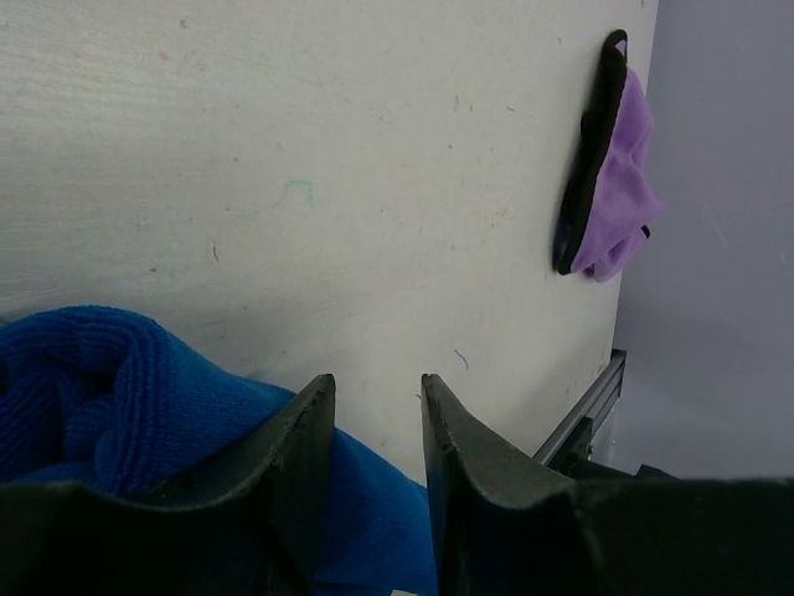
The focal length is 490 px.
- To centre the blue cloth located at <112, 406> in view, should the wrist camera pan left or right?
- Left.
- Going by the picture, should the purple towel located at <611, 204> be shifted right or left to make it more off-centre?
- Right.
